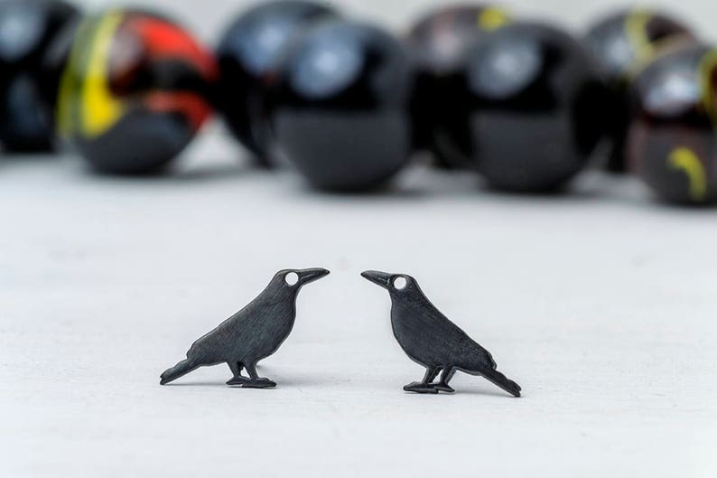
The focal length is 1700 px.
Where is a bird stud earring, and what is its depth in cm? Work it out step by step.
Location: (250, 332)
Opposite edges: (162, 384), (326, 270)
Apparent size = sqrt((326 - 162)^2 + (384 - 270)^2) = 200 px
Actual size ≈ 1.3 cm
Distance from the camera = focal length * actual size / apparent size = 1700 * 1.3 / 200 = 11.1 cm
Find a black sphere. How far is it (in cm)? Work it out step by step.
Location: (523, 107)
Opposite edges: (499, 187), (548, 26)
Apparent size = sqrt((548 - 499)^2 + (187 - 26)^2) = 168 px
Actual size ≈ 1.7 cm
Distance from the camera = focal length * actual size / apparent size = 1700 * 1.7 / 168 = 17.2 cm
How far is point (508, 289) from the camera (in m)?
0.141
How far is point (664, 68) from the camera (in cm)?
16.9
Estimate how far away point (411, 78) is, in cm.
17.6
